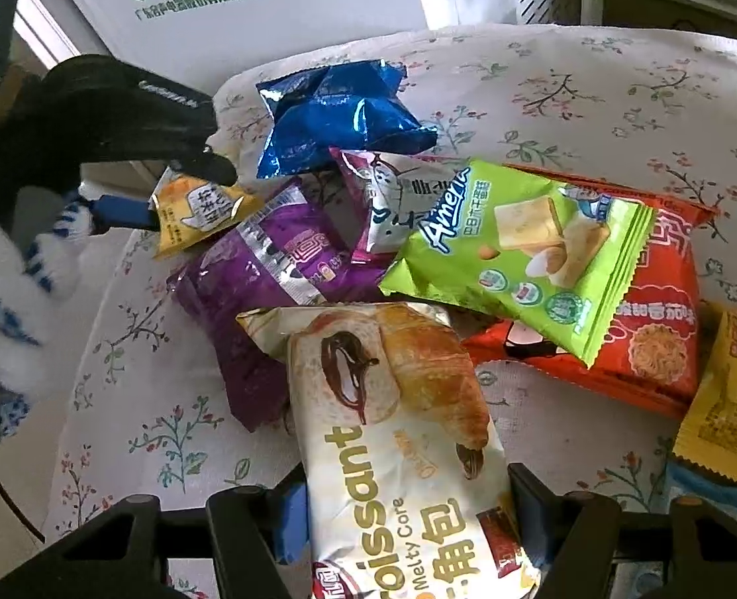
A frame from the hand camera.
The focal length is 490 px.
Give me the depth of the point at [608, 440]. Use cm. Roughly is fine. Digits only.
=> 16
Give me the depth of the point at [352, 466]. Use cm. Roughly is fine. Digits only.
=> 11
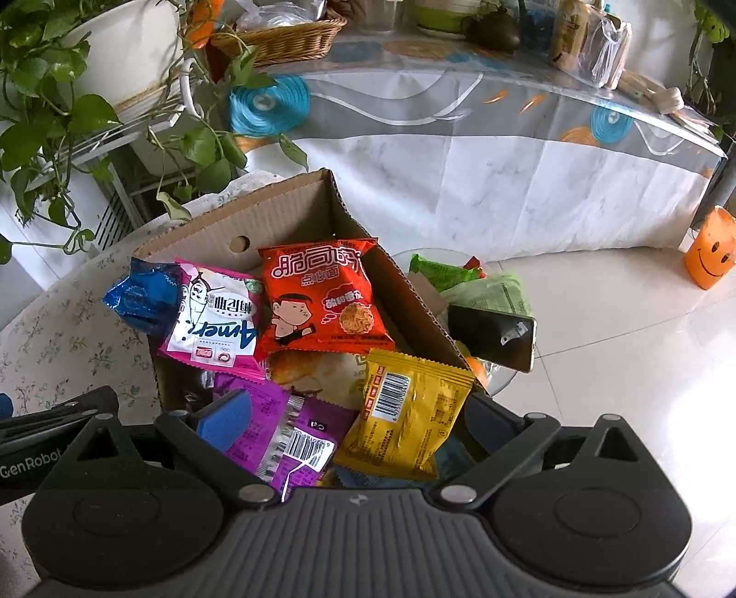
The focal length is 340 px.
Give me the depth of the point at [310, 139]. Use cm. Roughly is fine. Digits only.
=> 43
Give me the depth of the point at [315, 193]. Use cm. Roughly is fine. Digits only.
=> 30
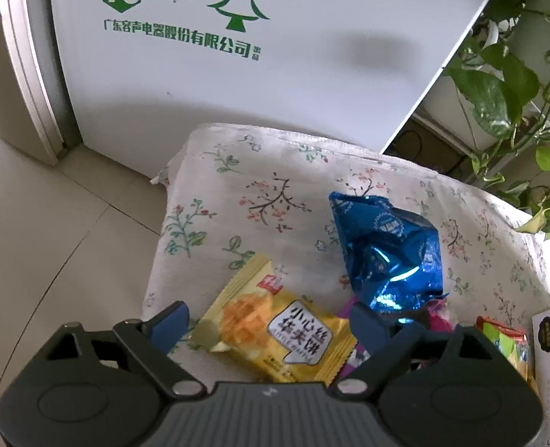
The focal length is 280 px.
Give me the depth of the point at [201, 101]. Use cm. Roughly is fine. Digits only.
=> 31
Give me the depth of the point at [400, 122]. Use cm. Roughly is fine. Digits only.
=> 24
